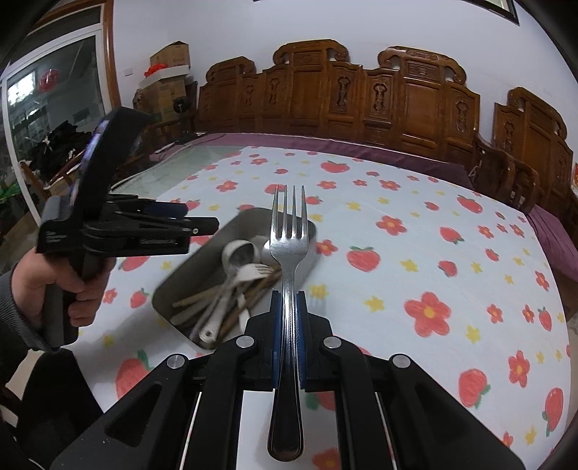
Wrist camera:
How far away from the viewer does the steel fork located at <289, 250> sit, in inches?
Approximately 5.7 in
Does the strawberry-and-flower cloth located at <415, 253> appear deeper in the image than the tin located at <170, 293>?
Yes
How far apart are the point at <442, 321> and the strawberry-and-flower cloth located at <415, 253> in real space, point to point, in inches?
Approximately 4.9 in
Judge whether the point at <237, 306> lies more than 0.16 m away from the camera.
Yes
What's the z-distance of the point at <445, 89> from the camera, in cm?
Approximately 74.5 cm
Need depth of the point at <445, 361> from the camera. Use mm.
Approximately 177 mm
